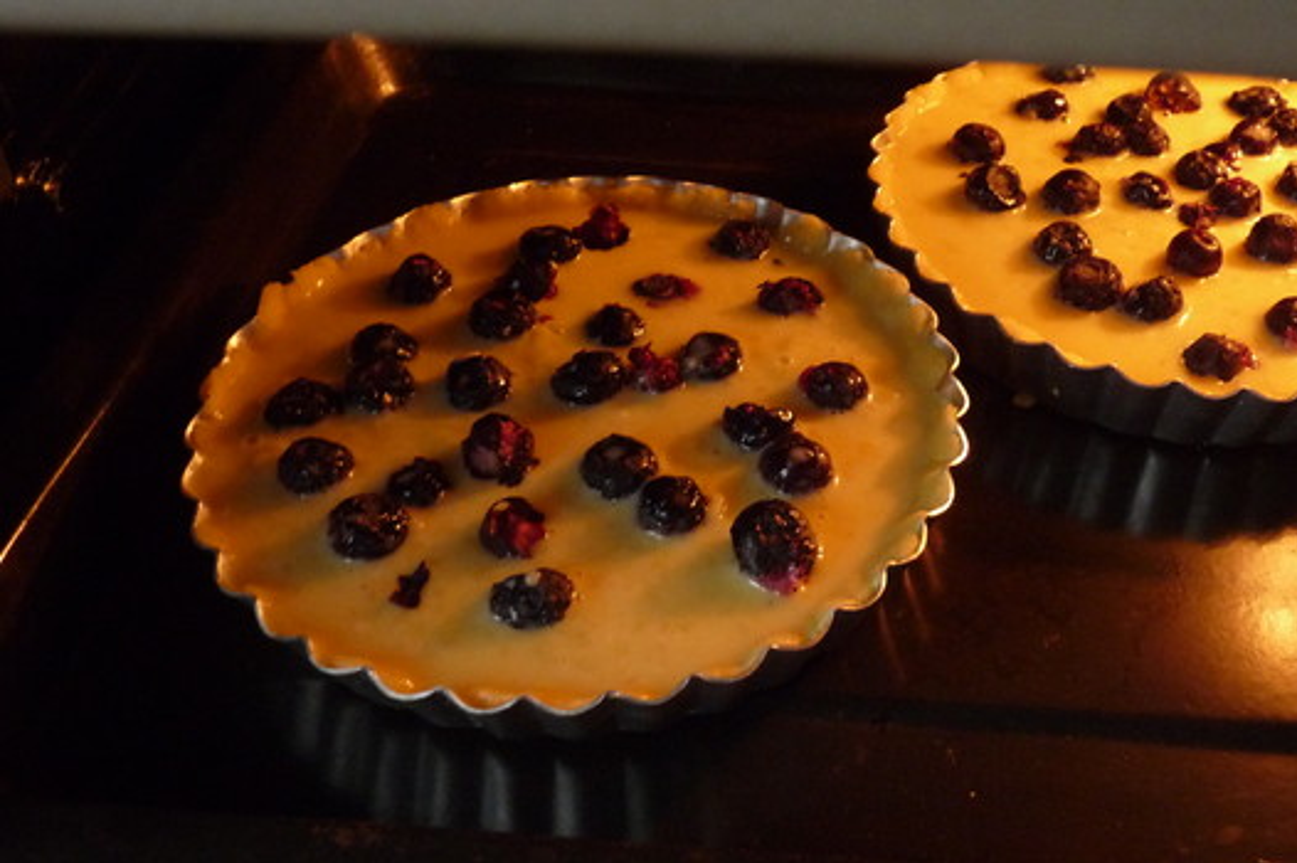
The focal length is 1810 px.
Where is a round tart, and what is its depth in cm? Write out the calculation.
Pixel: (575, 452)
Endpoints: (191, 489), (960, 408)
Size in the image = √((960 − 191)² + (489 − 408)²) = 773 px
Physical size ≈ 16.3 cm
Depth = focal length × physical size / size in the image = 1810 × 16.3 / 773 = 38.2 cm
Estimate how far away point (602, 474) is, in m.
0.37
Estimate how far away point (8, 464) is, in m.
0.36
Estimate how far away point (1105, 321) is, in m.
0.41
